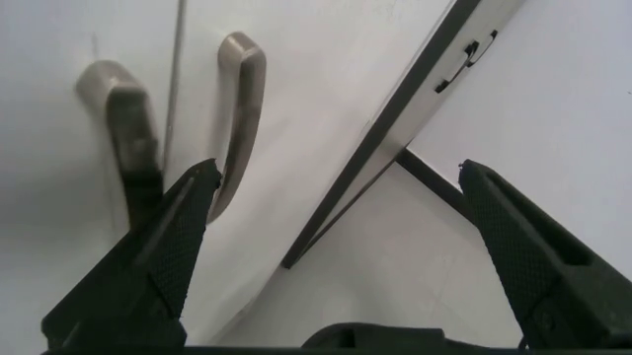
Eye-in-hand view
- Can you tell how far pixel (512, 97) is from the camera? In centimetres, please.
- 85.6 centimetres.
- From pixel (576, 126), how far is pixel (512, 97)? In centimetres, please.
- 17.3 centimetres.
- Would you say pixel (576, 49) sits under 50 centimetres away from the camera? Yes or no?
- No.
